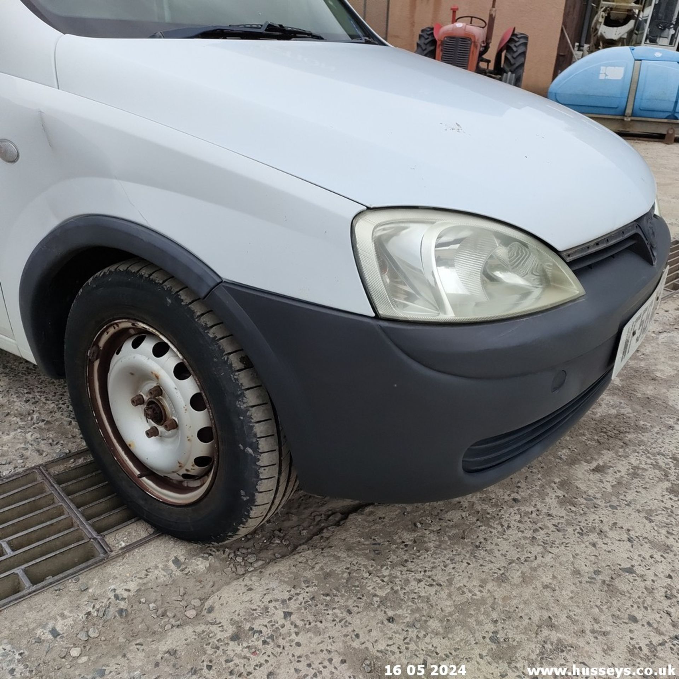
<question>How much does the tyre at [172, 406] measure along its longest side? Roughly is fine. Say it as you would aloud.</question>
<answer>fifty-six centimetres</answer>
<question>What's the camera's distance to the tyre at [172, 406]? Roughly is fine. Say it as you would aloud.</question>
<answer>one hundred eighty-six centimetres</answer>
<question>How do the headlight lens at [456, 268] and the black plastic wheel arch trim at [62, 289] compare, which is closer to the camera?</question>
<answer>the headlight lens</answer>
<question>How far are the tyre at [172, 406] and the number plate at [637, 328] from each other? Roughly is fine. Say it as you would aloud.</question>
<answer>ninety centimetres</answer>
